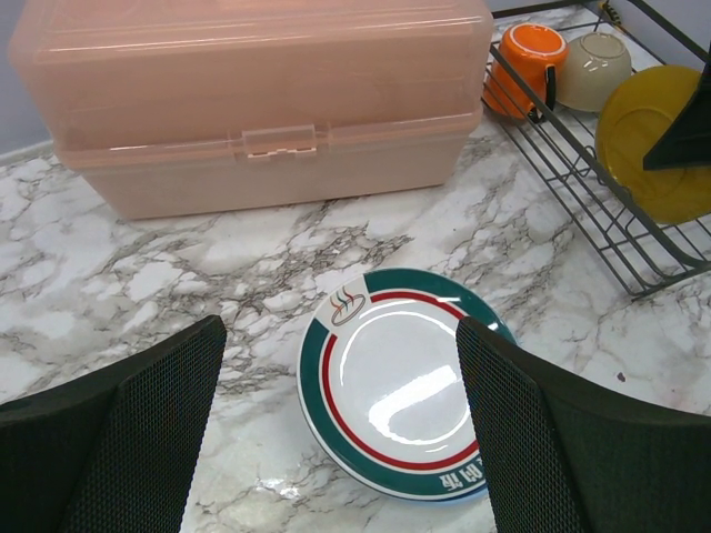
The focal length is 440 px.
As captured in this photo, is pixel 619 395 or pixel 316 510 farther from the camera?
pixel 316 510

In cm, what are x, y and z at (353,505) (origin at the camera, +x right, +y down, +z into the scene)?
(-0.4, 19.6, 36.2)

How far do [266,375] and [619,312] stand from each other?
14.83 inches

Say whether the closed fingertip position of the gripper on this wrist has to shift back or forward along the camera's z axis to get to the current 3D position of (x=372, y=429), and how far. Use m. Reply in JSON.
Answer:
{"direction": "forward", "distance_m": 0.205}

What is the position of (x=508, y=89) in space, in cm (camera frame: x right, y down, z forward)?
(19.3, -23.5, 55.7)

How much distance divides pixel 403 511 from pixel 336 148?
0.339 m

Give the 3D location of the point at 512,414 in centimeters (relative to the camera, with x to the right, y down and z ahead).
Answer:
(3.5, 3.2, 9.7)

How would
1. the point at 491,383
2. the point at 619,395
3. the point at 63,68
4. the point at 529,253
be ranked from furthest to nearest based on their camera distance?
the point at 529,253
the point at 63,68
the point at 491,383
the point at 619,395

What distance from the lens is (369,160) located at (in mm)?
469

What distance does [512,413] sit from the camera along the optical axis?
3.83 inches

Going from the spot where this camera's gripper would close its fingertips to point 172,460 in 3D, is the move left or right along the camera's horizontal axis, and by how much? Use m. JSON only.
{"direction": "left", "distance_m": 0.041}

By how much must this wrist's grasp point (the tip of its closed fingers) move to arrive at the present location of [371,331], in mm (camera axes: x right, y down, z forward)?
(18, 36, 252)

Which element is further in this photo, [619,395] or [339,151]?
[339,151]

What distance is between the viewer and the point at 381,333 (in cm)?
40.3

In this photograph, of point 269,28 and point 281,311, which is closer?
point 269,28

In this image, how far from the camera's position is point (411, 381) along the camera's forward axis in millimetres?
385

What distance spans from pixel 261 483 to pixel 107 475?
32.3 cm

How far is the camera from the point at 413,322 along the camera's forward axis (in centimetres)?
41.3

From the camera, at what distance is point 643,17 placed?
0.733 m

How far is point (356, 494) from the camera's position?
367 millimetres

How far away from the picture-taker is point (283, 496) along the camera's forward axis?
364 mm

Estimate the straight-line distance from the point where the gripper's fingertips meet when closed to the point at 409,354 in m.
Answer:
0.260

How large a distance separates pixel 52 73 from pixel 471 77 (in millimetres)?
360

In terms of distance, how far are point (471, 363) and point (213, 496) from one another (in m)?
0.322

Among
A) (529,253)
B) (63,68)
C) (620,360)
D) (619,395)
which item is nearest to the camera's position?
(619,395)

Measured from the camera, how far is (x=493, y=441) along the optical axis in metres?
0.110

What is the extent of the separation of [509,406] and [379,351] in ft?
0.980
